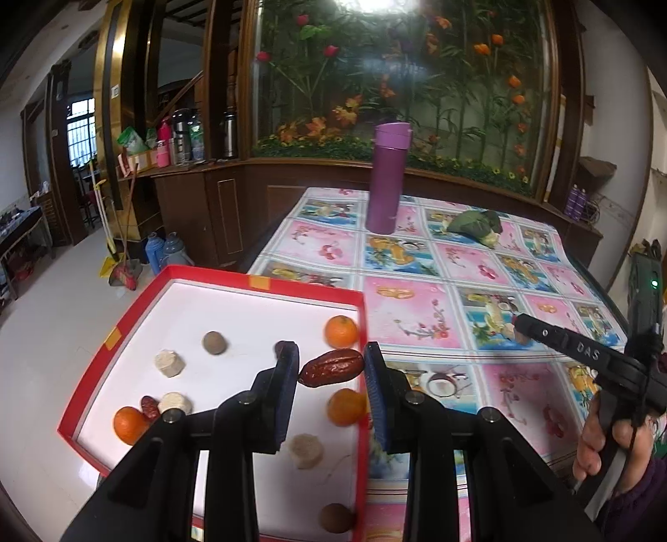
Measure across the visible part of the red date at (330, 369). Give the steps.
Actual size: about 1.5 cm
Endpoints: (327, 352), (333, 384)
Size in the image = sqrt((333 - 327)^2 + (384 - 352)^2) = 33 px
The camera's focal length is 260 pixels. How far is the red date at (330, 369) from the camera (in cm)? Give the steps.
Distance from the camera = focal length * actual size / size in the image = 260 * 1.5 / 33 = 11.8 cm
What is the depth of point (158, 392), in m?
0.18
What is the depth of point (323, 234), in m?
0.47
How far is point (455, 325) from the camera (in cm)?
30.0
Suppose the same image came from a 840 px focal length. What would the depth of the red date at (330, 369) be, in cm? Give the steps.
Distance from the camera = focal length * actual size / size in the image = 840 * 1.5 / 33 = 38.2 cm
